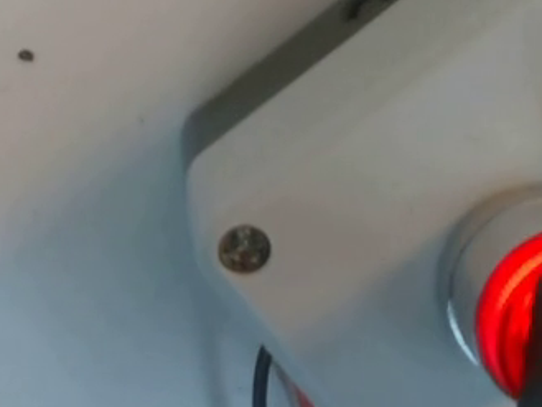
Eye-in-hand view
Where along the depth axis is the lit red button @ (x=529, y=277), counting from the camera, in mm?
129
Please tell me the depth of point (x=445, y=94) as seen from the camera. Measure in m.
0.140
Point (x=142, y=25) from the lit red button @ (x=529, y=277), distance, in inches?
4.4
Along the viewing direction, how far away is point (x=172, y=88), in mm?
214
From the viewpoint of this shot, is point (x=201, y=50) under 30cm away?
Yep
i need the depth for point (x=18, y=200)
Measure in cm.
21.9
